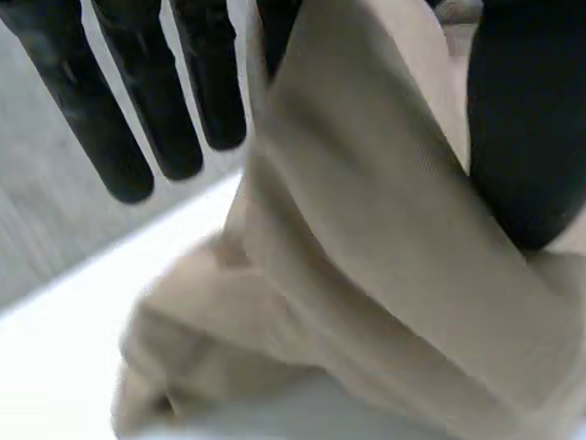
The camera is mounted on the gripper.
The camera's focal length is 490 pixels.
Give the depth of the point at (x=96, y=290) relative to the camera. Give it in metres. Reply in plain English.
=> The camera sees the point at (x=96, y=290) at a depth of 0.541 metres.
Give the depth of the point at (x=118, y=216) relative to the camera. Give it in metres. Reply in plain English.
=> The camera sees the point at (x=118, y=216) at a depth of 0.676 metres.
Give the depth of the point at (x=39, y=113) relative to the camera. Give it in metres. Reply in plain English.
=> The camera sees the point at (x=39, y=113) at a depth of 0.605 metres.
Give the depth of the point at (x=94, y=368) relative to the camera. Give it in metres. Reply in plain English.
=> The camera sees the point at (x=94, y=368) at a depth of 0.384 metres.
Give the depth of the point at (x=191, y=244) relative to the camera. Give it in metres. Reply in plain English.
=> The camera sees the point at (x=191, y=244) at a depth of 0.561 metres.
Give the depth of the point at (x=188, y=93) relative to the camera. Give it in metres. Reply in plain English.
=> The camera sees the point at (x=188, y=93) at a depth of 0.720 metres.
